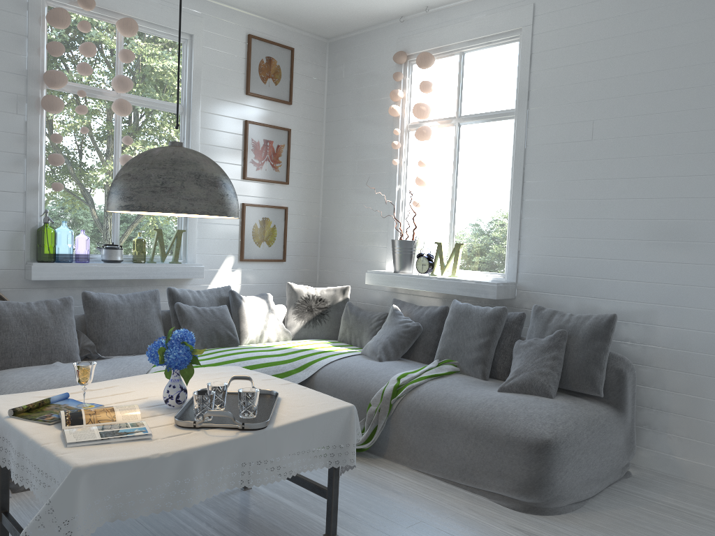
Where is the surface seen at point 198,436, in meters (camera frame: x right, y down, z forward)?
(-0.63, 0.62, 2.45)

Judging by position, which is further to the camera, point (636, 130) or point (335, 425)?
point (636, 130)

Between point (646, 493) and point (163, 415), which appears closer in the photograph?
point (163, 415)

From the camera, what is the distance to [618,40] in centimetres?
452

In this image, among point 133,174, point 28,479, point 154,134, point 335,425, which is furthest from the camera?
point 154,134

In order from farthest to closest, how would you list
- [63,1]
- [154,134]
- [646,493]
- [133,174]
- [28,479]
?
1. [154,134]
2. [63,1]
3. [646,493]
4. [133,174]
5. [28,479]

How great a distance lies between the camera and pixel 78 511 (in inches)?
80.0

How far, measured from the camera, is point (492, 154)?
5381mm

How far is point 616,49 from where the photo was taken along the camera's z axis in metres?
4.53

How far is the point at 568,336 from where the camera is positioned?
4298 mm

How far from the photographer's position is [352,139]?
257 inches

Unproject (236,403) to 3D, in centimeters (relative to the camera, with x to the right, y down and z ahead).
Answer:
(-57, 59, 291)

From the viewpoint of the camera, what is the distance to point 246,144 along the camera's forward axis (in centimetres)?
610

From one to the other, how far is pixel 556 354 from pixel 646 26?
241 cm

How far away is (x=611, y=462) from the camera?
3.98 metres

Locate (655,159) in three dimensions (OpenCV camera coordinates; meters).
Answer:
(2.10, -0.84, 4.35)

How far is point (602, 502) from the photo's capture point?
3.74m

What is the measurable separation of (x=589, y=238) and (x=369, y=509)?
2.63 metres

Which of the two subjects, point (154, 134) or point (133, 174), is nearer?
point (133, 174)

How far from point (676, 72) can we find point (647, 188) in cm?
79

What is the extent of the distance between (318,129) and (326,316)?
214cm

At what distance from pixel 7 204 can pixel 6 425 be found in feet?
9.15

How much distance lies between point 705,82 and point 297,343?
3.72 m
